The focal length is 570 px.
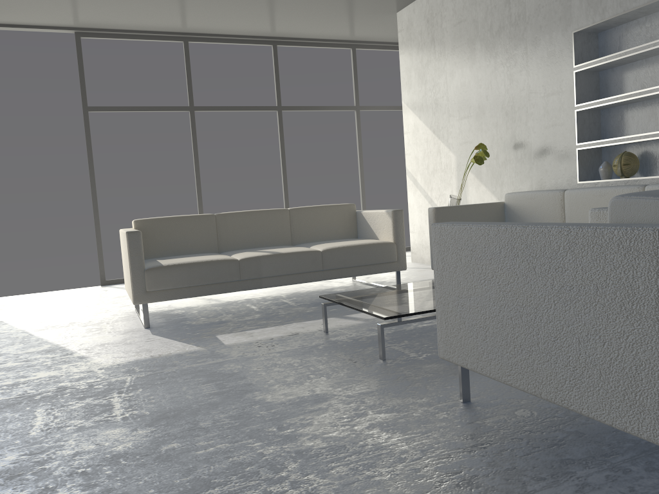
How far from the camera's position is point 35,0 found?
4712 mm

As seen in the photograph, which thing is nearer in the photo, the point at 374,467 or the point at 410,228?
the point at 374,467

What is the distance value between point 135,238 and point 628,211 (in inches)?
110

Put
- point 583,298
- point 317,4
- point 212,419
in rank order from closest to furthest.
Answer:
1. point 583,298
2. point 212,419
3. point 317,4

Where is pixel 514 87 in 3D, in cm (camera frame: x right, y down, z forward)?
(138, -119, 426)

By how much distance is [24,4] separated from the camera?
476 centimetres

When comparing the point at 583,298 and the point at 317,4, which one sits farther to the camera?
the point at 317,4

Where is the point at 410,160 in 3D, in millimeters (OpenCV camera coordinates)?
(813, -865, 5702)

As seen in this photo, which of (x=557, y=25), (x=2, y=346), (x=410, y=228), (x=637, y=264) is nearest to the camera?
(x=637, y=264)

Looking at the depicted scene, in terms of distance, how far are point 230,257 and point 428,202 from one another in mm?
2477

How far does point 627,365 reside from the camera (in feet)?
3.87

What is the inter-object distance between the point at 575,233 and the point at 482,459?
62 centimetres

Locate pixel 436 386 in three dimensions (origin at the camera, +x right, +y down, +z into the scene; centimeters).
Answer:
(38, 50, 204)

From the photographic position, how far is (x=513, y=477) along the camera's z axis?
1.36 metres

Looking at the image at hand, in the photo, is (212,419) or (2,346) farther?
(2,346)

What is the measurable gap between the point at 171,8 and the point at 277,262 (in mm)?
2844

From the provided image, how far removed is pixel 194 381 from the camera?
2.30m

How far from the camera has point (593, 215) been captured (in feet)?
6.67

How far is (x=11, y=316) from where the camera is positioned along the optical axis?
422 cm

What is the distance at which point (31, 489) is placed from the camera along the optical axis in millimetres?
1473

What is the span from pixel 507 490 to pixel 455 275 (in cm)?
62

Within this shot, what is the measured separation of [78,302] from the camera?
15.4 feet

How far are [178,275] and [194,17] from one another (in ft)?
10.0
